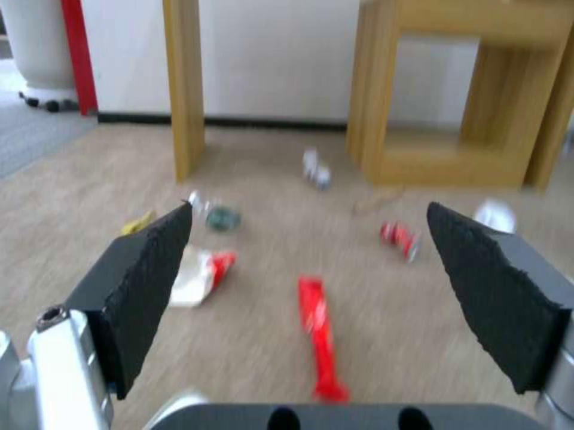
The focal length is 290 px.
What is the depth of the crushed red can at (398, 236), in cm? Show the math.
Actual span ≈ 10.5 cm
Edges: (382, 224), (416, 251)
Apparent span = √((416 − 382)² + (251 − 224)²) = 43 px
Distance from the camera = focal length × actual span ÷ apparent span = 290 × 10.5 ÷ 43 = 70.8 cm
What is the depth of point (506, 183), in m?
1.046
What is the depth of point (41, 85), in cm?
155.3
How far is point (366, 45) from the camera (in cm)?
108.5
